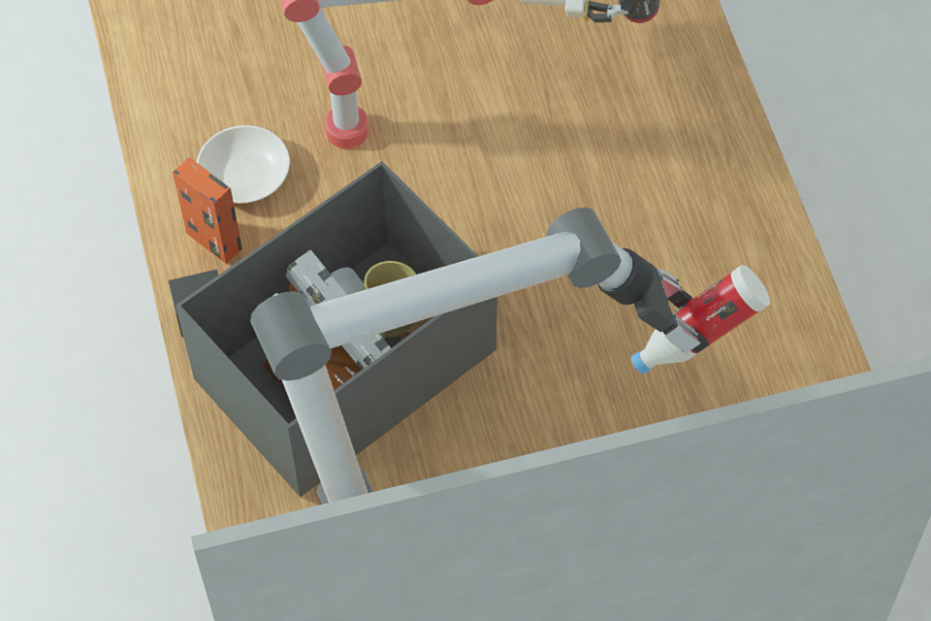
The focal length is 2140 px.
* **the bottle near <709, 316>/the point at <5, 337> farther from lens:** the point at <5, 337>
* **the point at <615, 274>/the box near <208, 210> farther from lens:** the box near <208, 210>
* **distance camera to the bowl near <246, 161>:** 343 centimetres
